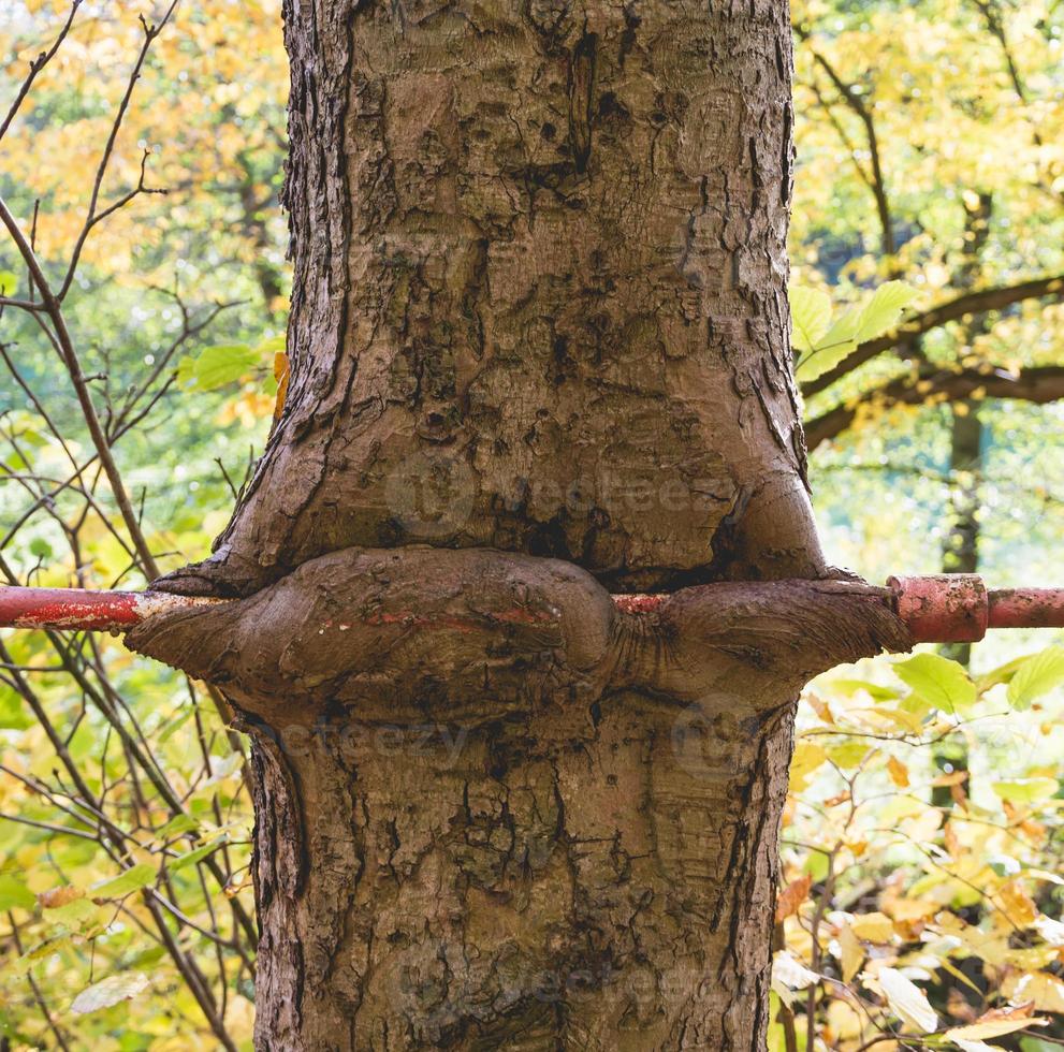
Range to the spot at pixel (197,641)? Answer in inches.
46.0
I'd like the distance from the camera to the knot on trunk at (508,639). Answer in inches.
44.7
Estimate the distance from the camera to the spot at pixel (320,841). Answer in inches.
48.0
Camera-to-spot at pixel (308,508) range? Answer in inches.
47.1
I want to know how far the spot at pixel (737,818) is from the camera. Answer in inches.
48.5
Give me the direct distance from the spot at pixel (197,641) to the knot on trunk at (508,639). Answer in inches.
9.5
